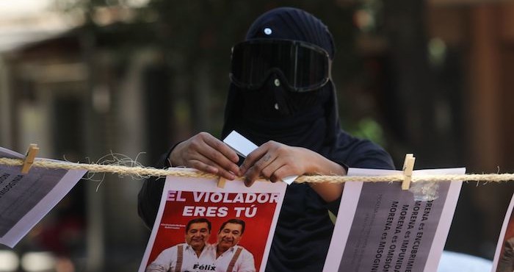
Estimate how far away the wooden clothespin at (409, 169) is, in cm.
394.1
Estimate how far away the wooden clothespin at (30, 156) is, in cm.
380.5
